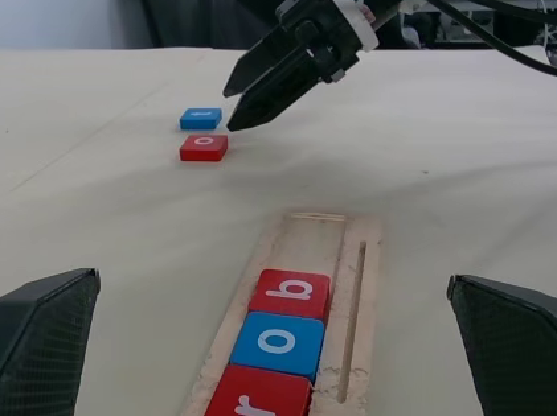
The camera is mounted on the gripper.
In a Cartesian frame with y pointing up over the image, would subtracting the y of the blue block seen at (x=274, y=341) from the y of the red block seen at (x=257, y=410) give a positive or negative number?
=> Negative.
If the photo were a map with north at the top, would the blue block seen at (x=274, y=341) be south of the red block seen at (x=257, y=410)?
=> No.
